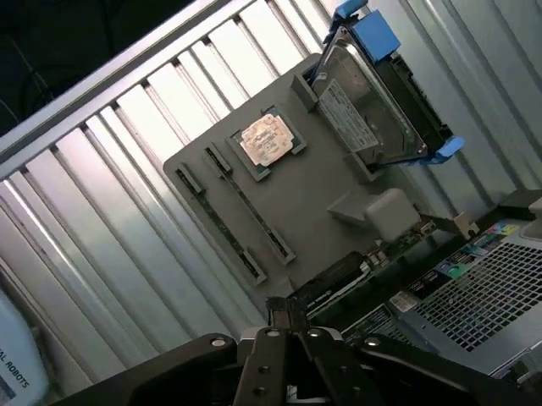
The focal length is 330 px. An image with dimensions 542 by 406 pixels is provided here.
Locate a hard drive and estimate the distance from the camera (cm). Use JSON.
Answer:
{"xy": [373, 110], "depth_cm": 23.2}

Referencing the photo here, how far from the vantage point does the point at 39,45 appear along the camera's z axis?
111.6 cm

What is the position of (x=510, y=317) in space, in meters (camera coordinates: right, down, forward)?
(0.173, 0.080, 0.238)

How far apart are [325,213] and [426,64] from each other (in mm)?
198

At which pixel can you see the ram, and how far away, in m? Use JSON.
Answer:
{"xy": [251, 206], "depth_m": 0.351}

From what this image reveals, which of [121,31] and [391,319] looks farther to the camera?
[121,31]

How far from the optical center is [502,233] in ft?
1.09

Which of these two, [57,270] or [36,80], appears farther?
[36,80]

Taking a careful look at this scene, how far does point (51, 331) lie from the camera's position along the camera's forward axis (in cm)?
36.2

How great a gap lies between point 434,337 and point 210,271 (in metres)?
0.22

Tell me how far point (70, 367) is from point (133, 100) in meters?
0.30

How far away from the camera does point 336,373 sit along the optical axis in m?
0.08

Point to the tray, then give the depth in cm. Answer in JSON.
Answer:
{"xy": [312, 237], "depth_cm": 35.5}

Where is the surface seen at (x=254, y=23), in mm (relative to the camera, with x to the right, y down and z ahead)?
(-16, -194, 350)

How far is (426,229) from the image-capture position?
28.7 cm

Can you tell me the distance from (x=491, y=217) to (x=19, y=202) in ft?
1.67

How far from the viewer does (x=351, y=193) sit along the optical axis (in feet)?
1.16

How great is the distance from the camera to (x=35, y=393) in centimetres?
32.6

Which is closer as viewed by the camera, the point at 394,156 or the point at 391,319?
the point at 394,156

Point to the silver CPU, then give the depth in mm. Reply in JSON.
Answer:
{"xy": [266, 141], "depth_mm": 337}

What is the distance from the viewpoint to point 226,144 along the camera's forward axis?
13.68 inches
